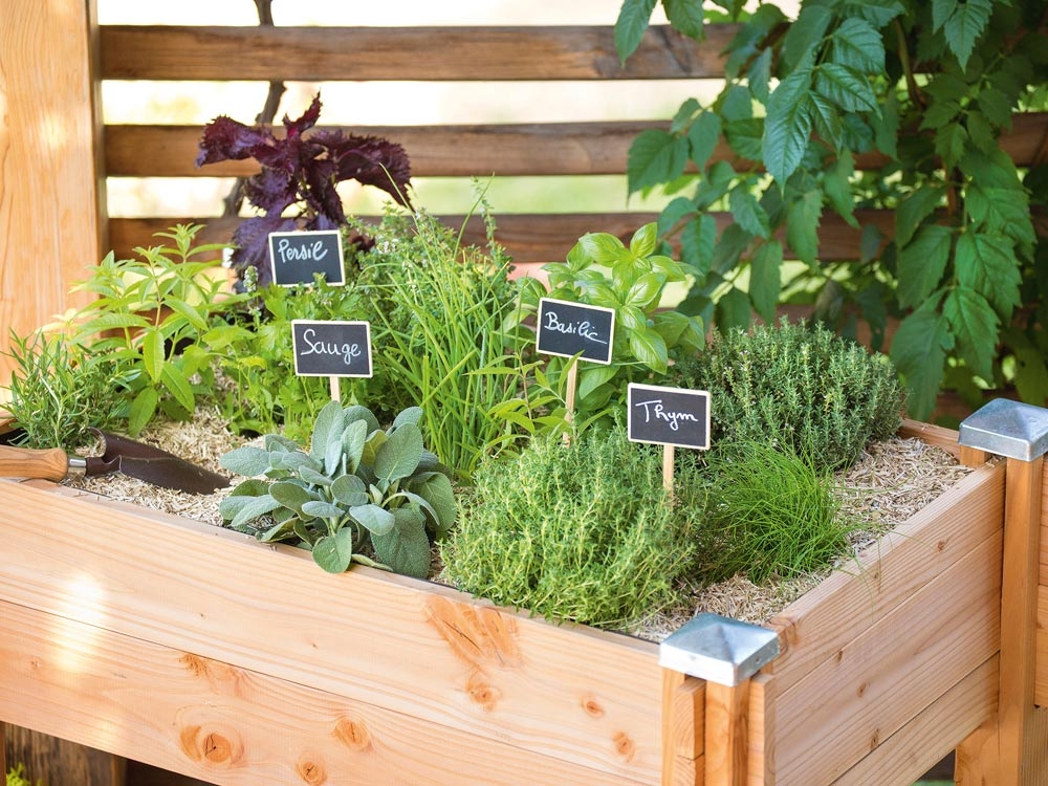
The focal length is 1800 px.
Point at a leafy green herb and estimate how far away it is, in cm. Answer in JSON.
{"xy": [442, 333], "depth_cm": 184.0}
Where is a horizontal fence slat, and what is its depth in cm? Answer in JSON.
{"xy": [537, 230], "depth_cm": 248.1}
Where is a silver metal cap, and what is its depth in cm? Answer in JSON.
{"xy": [718, 649], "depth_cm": 141.3}
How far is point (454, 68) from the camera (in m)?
2.399
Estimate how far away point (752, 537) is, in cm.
162.1
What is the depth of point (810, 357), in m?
1.849
